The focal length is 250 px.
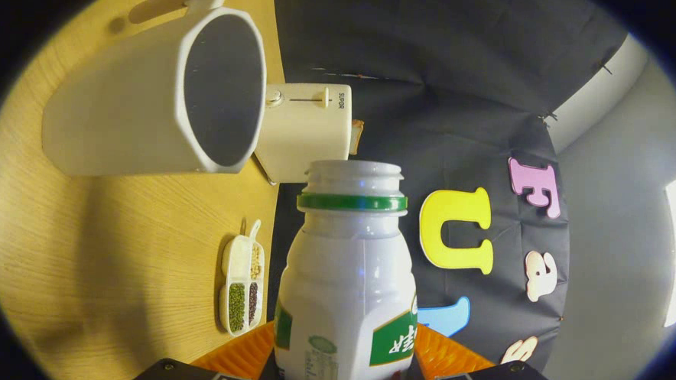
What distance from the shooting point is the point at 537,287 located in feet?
2.40

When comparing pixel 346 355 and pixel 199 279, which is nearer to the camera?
pixel 346 355

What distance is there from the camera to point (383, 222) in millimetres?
83

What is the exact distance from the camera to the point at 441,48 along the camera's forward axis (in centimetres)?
90.1

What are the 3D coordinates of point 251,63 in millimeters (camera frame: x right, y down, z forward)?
(-52, -90, 128)

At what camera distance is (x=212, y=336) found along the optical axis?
0.23 m

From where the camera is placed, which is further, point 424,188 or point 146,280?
point 424,188

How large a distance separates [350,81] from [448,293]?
41.44 inches

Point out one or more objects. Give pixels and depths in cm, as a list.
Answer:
- bottle [346, 303]: 7.3 cm
- cup [157, 100]: 5.6 cm
- toaster [303, 131]: 40.4 cm
- divided dish [242, 284]: 30.6 cm

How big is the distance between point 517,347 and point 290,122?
117.9cm

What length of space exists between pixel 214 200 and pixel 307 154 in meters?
0.20

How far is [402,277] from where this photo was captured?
0.271ft

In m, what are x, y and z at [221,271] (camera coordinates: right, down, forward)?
(-0.159, 0.120, 0.295)

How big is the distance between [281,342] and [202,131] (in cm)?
12.8

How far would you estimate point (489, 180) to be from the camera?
35.76 inches

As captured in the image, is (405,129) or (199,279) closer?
(199,279)

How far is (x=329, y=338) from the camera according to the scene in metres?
0.07

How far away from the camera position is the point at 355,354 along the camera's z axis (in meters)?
0.07
